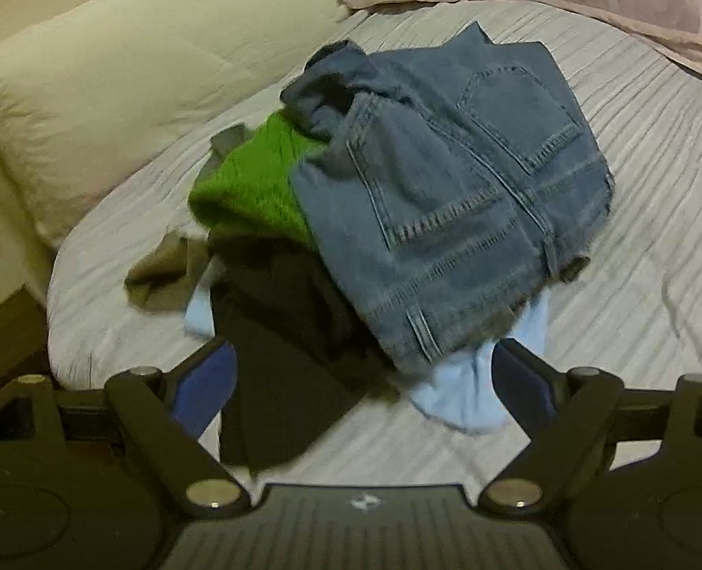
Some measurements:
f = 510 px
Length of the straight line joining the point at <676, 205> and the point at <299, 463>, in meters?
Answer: 0.488 m
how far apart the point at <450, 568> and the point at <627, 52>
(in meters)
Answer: 0.826 m
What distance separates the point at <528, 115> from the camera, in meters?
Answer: 0.453 m
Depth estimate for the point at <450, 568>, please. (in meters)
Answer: 0.050 m
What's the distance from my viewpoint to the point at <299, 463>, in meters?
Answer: 0.418 m
